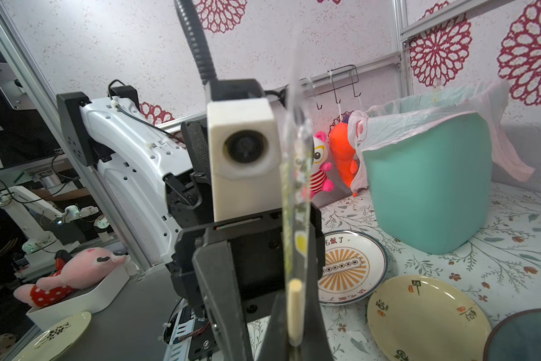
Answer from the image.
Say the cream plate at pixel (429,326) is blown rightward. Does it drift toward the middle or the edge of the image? The edge.
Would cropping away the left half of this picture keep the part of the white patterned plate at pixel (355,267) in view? Yes.
